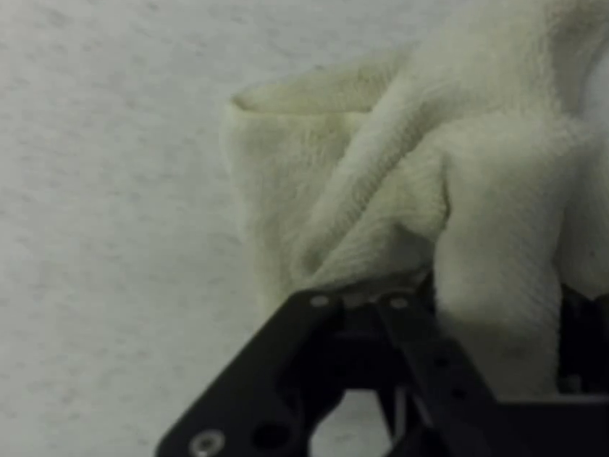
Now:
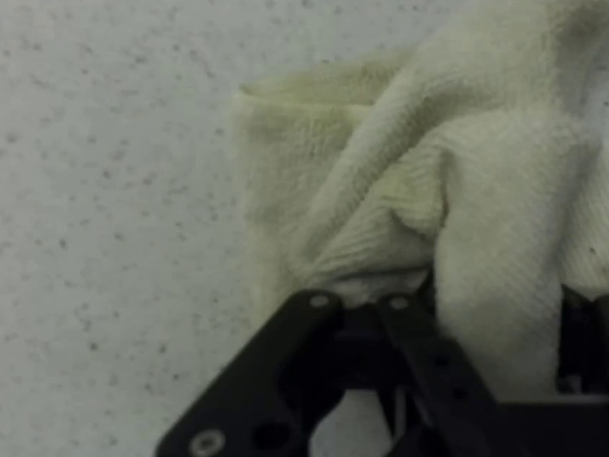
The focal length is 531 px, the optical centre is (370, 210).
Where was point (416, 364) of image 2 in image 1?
on the gripper
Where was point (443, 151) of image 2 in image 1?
moved
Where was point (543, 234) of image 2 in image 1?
moved
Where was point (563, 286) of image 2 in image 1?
moved
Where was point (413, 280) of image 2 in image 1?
moved
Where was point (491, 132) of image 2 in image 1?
moved
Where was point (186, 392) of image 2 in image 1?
out of view
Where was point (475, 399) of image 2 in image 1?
on the gripper
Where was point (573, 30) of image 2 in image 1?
moved
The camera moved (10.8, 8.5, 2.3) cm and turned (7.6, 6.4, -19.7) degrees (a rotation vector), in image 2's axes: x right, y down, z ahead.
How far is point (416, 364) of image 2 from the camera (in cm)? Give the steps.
Match in image 1: it moves with the camera, so can't triangulate
Depth by eye: about 9.9 cm
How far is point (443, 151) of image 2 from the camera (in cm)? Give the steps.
Match in image 1: it moved, so can't triangulate
Depth by eye: about 13.2 cm
